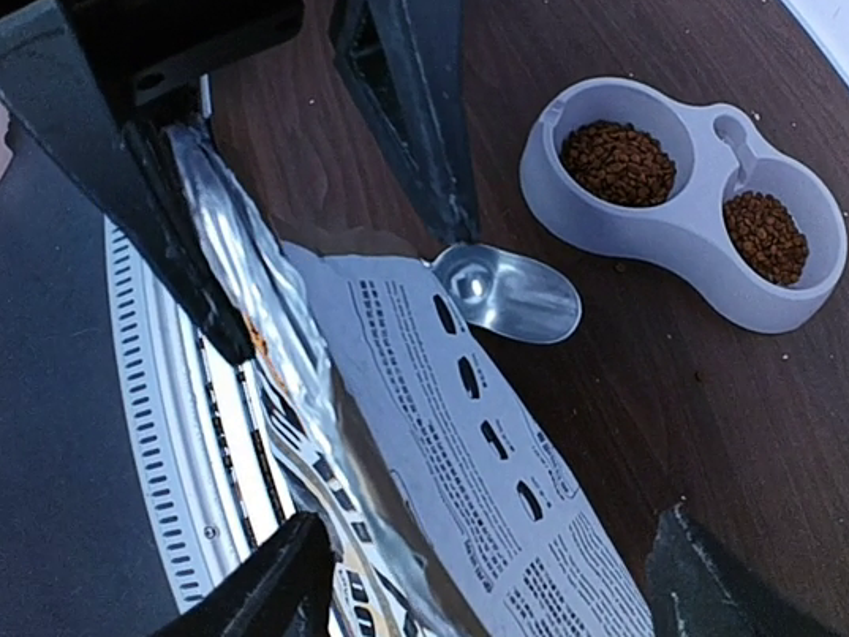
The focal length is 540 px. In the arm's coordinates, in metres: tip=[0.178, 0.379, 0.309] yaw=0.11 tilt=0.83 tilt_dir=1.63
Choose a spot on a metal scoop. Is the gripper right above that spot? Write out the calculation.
Metal scoop: at (508, 293)
Where the gripper would land: (469, 496)
Offset right in the image ≈ 0.027 m
Offset up in the image ≈ 0.139 m
Image right, in the arm's axes = (cos(yaw), sin(yaw)) = (cos(0.11), sin(0.11)) = (0.994, 0.110)
Image up, in the arm's axes = (-sin(yaw), cos(yaw)) = (-0.110, 0.994)
Move = offset right · image right + offset up · image up = 0.027 · (0.994, 0.110) + 0.139 · (-0.110, 0.994) = (0.012, 0.141) m
Goal = tip + move = (0.178, 0.379) + (0.012, 0.141) = (0.190, 0.520) m
Distance to move = √(0.012² + 0.141²) = 0.142 m
Lined up (within 0.02 m)? 0.142 ≥ 0.02, so no
